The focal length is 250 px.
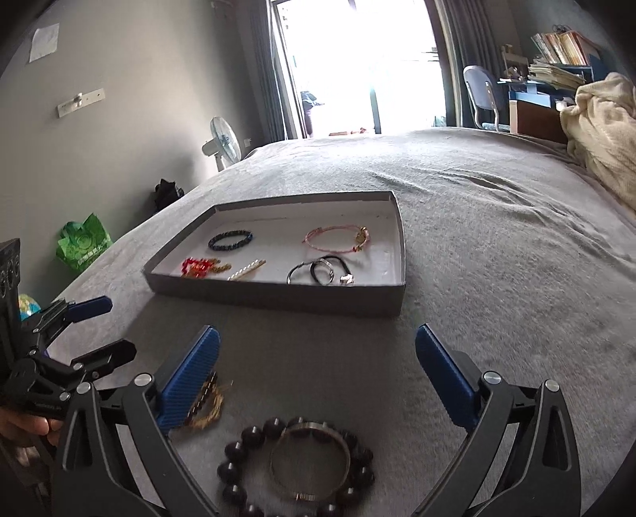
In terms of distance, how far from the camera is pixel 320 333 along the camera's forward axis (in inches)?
7.41

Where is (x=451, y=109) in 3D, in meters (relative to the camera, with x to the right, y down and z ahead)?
(1.346, -1.496, 1.796)

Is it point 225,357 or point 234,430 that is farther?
point 225,357

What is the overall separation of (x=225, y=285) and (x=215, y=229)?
0.706 feet

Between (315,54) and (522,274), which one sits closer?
(522,274)

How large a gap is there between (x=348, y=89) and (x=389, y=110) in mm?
553

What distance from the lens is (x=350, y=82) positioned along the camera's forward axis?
2.229m

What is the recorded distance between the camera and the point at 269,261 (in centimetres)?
28.7

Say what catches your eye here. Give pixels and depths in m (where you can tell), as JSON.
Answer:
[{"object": "bed", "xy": [497, 259], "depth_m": 0.212}, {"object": "tray", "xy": [278, 298], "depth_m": 0.203}, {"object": "beads", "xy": [239, 449], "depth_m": 0.106}, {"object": "shiny metal bangle", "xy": [310, 461]}]

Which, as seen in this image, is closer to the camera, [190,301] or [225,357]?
[225,357]

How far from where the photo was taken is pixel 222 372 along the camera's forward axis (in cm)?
16.6

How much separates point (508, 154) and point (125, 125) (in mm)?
1982

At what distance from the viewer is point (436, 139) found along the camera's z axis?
734mm

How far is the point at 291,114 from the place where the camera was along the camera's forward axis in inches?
88.69

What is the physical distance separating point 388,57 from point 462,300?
275.5 cm

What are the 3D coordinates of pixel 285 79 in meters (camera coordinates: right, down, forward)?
(-0.311, -1.892, 2.023)

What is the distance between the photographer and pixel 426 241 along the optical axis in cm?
26.6

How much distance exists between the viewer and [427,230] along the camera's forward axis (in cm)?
28.4
